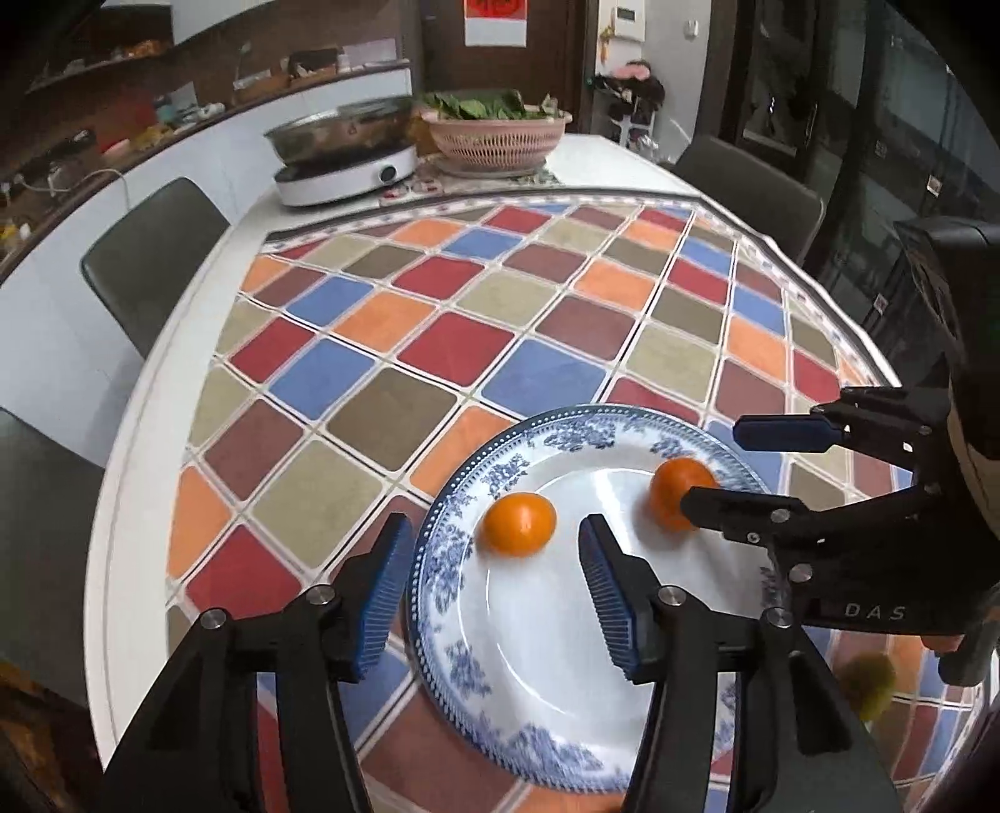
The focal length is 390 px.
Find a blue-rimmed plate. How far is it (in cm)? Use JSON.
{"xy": [508, 645], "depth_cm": 16.3}
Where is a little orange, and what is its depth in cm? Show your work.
Position in the image: (519, 523)
Opposite edges: (482, 524), (555, 524)
Apparent size = 555 - 482 = 73 px
Physical size: about 3.6 cm
Depth = focal length * physical size / apparent size = 390 * 3.6 / 73 = 19.2 cm
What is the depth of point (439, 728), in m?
0.141
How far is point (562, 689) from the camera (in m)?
0.150
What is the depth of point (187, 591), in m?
0.169
